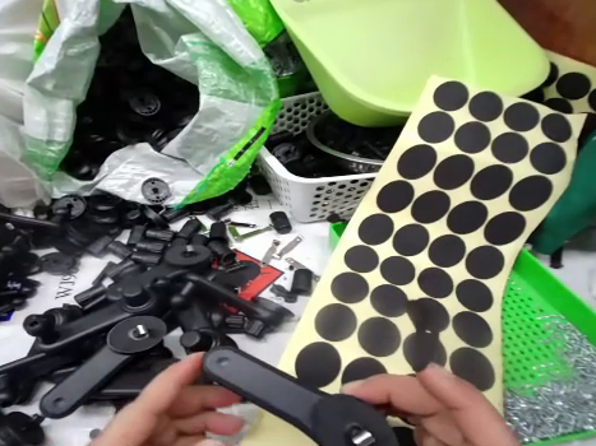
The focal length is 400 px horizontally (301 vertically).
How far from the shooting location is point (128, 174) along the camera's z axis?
0.43 meters

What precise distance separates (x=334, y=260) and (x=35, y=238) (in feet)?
1.03

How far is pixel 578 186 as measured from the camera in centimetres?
34.5

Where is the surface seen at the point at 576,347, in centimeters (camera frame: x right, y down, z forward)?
(20.5, 12.5, 33.3)

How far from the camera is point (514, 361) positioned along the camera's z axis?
322 mm

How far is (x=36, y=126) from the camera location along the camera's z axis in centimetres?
36.6

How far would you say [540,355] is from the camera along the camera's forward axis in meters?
0.33

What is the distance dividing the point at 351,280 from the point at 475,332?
10.0 cm

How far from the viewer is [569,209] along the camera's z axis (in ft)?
1.15

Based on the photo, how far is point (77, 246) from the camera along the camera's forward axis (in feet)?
1.27

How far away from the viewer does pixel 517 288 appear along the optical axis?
37.7cm

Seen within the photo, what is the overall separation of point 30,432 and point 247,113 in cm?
37.4

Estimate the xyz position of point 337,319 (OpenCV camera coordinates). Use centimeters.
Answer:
(2.7, 9.5, 30.2)

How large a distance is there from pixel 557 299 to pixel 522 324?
4.0 cm

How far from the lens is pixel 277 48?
17.17 inches

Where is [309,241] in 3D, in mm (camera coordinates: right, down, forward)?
(9, 25, 421)
